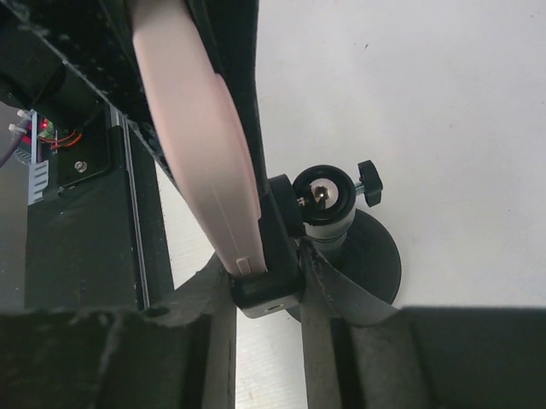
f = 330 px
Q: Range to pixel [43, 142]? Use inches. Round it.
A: 17 inches.
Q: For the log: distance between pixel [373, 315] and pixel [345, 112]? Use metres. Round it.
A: 0.31 metres.
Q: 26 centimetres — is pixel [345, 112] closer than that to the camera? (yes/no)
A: No.
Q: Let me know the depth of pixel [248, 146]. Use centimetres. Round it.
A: 9 centimetres.
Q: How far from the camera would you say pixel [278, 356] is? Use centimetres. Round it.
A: 28 centimetres.
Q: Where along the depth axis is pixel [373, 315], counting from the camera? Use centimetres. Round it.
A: 7 centimetres.
